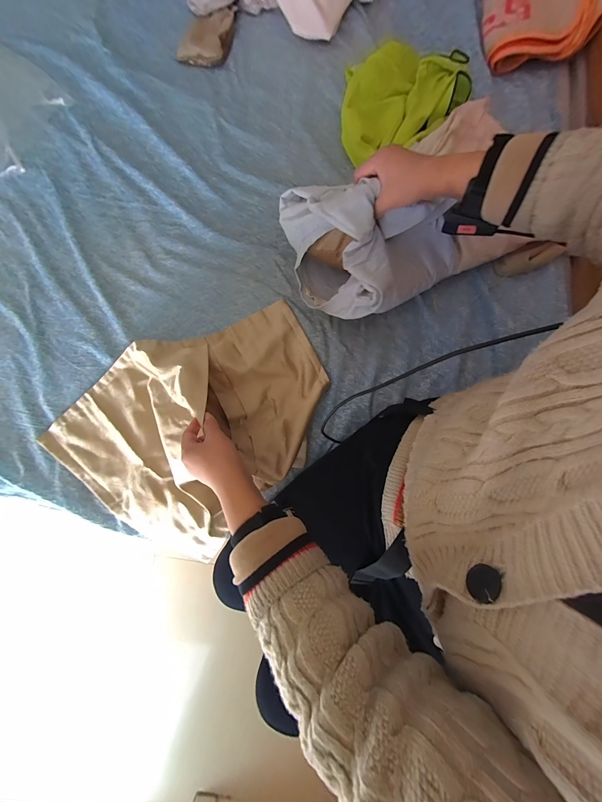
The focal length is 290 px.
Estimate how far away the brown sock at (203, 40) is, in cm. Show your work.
Edge pixels: (210, 13), (210, 68)
Physical size ≈ 13.4 cm
Apparent size = 68 - 13 = 55 px
Depth = focal length * physical size / apparent size = 290 * 13.4 / 55 = 70.7 cm
